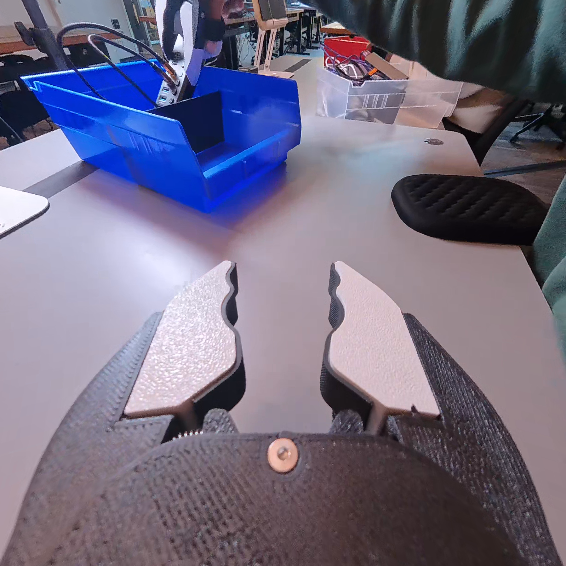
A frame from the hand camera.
### distance camera the spot at (x=17, y=477)
(a) 24 cm (b) 14 cm
(b) 14 cm

### distance camera the spot at (x=462, y=55)
(a) 26 cm (b) 37 cm (c) 13 cm (d) 18 cm
(a) 26 cm

### distance camera the spot at (x=164, y=67)
(a) 38 cm (b) 20 cm
(a) 38 cm

### distance camera the spot at (x=456, y=243)
(a) 99 cm (b) 28 cm (c) 53 cm
(b) 28 cm

### distance camera the spot at (x=529, y=130)
(a) 1230 cm (b) 749 cm (c) 457 cm (d) 278 cm
(d) 278 cm

